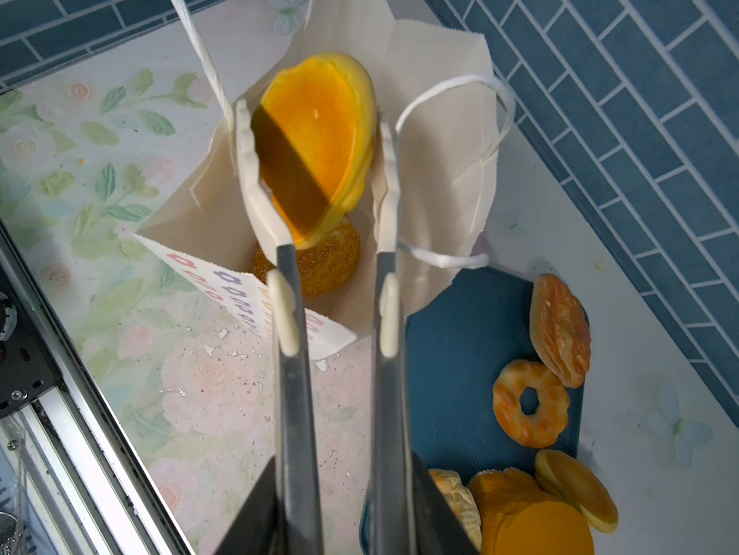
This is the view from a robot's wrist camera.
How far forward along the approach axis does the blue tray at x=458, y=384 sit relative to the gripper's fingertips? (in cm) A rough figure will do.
26 centimeters
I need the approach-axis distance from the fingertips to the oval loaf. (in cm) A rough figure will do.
28 centimeters
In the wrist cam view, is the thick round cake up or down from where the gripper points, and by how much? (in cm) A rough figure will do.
8 centimeters up
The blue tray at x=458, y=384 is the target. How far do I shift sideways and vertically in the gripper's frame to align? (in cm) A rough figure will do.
17 centimeters right, 21 centimeters down
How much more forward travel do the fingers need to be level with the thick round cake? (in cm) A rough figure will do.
8 centimeters
